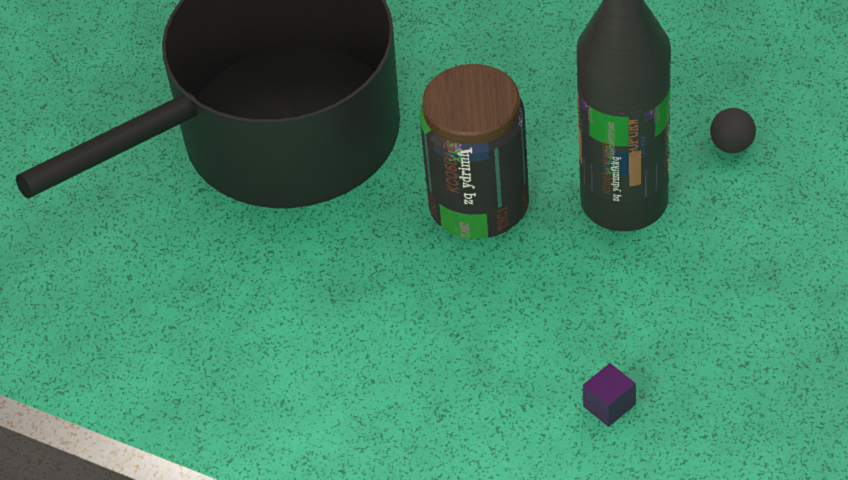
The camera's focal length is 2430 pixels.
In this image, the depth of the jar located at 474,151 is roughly 6.5 ft.
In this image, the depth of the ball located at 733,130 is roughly 6.8 ft.
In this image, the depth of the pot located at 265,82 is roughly 7.2 ft.
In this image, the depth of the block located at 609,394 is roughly 6.3 ft.
